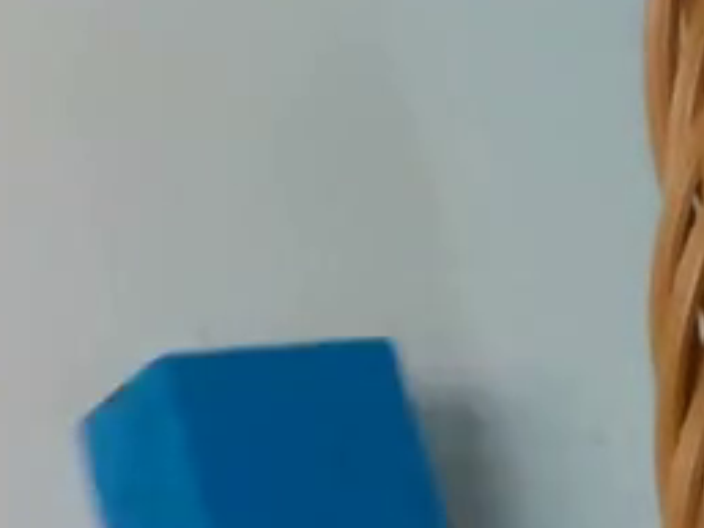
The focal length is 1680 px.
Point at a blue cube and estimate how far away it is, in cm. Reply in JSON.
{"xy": [267, 491], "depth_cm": 32.0}
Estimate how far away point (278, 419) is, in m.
0.327
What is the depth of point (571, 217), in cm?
45.4
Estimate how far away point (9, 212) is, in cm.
36.9
